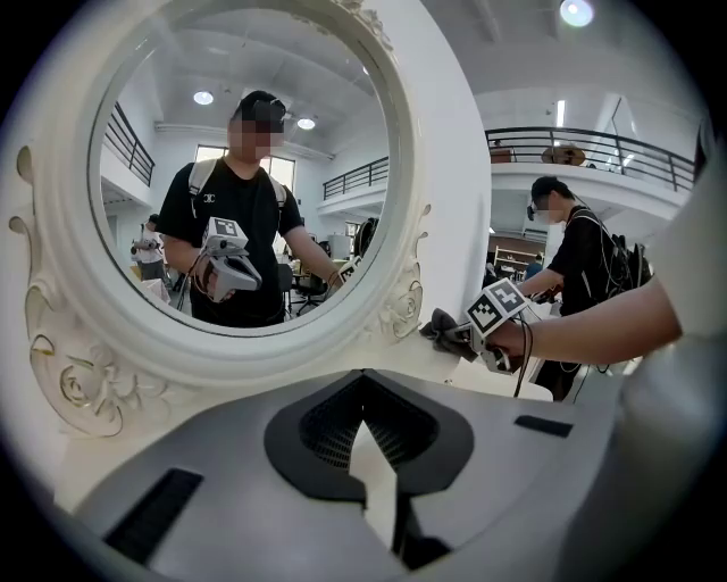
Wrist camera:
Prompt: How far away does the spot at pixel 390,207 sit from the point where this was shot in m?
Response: 0.314 m

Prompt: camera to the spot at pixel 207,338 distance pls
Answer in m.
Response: 0.139 m

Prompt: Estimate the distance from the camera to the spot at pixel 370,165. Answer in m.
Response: 4.524 m

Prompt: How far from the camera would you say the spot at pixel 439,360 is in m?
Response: 0.377 m

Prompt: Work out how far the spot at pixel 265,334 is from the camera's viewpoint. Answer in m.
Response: 0.199 m

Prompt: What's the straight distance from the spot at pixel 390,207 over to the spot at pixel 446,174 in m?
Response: 0.245 m

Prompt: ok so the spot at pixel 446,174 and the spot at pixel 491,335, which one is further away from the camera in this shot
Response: the spot at pixel 446,174

